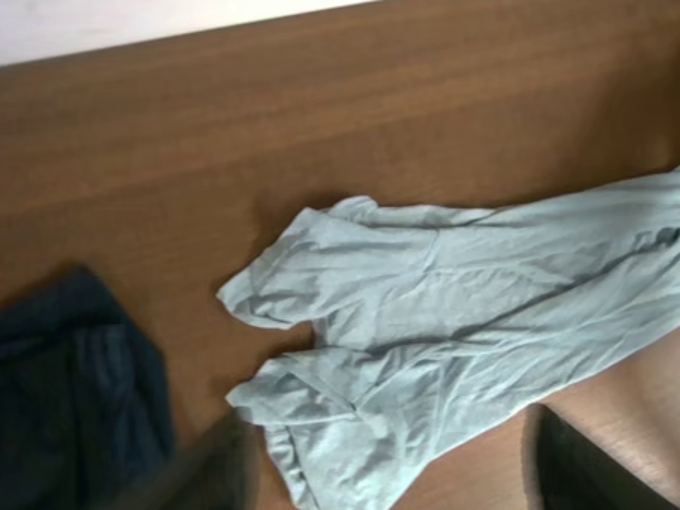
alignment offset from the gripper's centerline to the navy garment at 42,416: Left: 269 millimetres, down: 199 millimetres.
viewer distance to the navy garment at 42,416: 370 millimetres.
